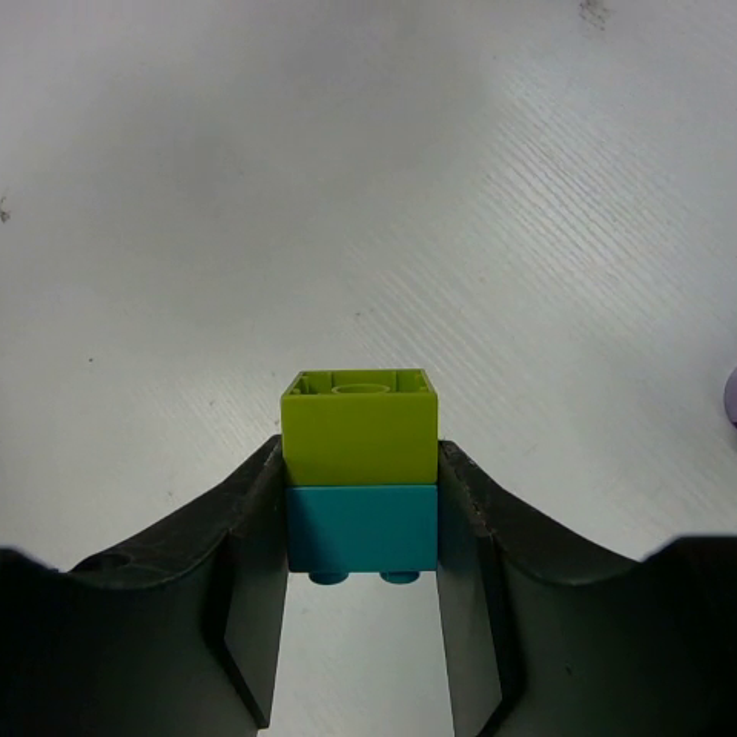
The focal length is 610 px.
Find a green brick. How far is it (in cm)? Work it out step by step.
Location: (358, 429)
Edge pixels: (281, 427), (436, 427)
Span in pixels = 436 - 281 = 155 px
Real span ≈ 3.2 cm
Distance = focal length × real span / span in pixels = 610 × 3.2 / 155 = 12.6 cm
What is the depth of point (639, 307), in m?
0.26
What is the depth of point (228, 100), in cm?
33.3
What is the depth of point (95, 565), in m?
0.07
